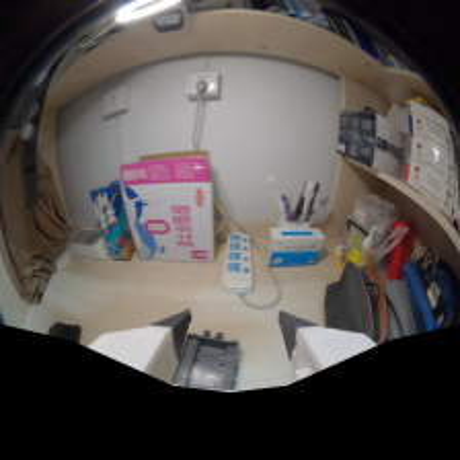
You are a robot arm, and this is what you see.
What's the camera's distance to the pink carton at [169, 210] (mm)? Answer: Its depth is about 397 millimetres.
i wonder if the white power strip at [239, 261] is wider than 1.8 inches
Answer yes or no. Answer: Yes
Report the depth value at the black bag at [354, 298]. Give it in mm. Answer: 251 millimetres.
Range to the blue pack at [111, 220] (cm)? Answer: Roughly 39.9 centimetres.
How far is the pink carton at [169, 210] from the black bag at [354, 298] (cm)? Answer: Roughly 43.0 centimetres in a straight line.
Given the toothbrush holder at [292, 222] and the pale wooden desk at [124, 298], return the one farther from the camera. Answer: It's the toothbrush holder.
